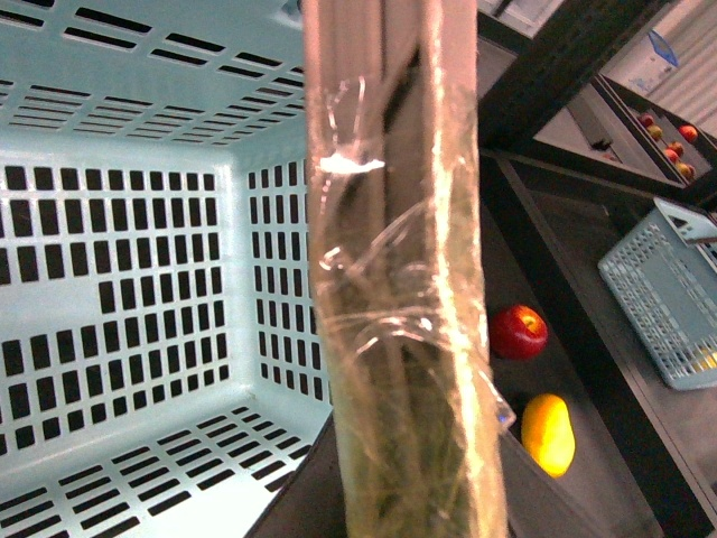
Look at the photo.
* **Euclidean the small glossy yellow-orange oblong mango at [548, 433]–pixel [514, 74]:** 645 mm
* **camera depth of the red apple at [518, 332]:** 662 mm
* **closer one (pixel [569, 387], the small glossy yellow-orange oblong mango at [548, 433]):** The small glossy yellow-orange oblong mango at [548, 433]
* **straight-line distance pixel [235, 429] to the red apple at [518, 332]:** 469 mm
